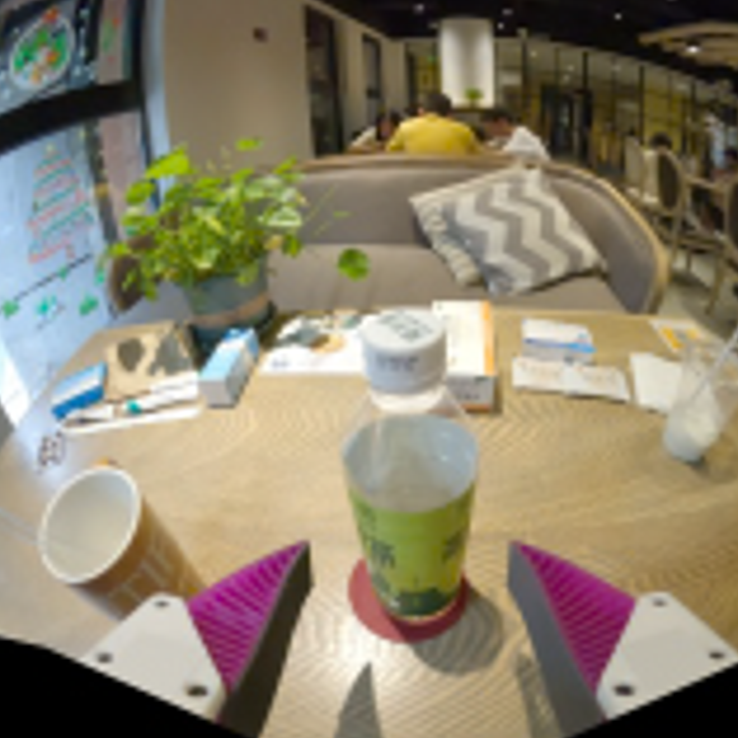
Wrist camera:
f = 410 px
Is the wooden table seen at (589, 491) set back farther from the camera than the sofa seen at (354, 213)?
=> No
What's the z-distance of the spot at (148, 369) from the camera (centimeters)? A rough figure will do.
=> 53
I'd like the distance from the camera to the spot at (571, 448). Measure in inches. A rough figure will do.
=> 14
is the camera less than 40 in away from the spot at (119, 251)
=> Yes
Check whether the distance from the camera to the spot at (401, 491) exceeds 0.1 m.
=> Yes
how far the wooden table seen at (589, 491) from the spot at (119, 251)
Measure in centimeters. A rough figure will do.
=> 65
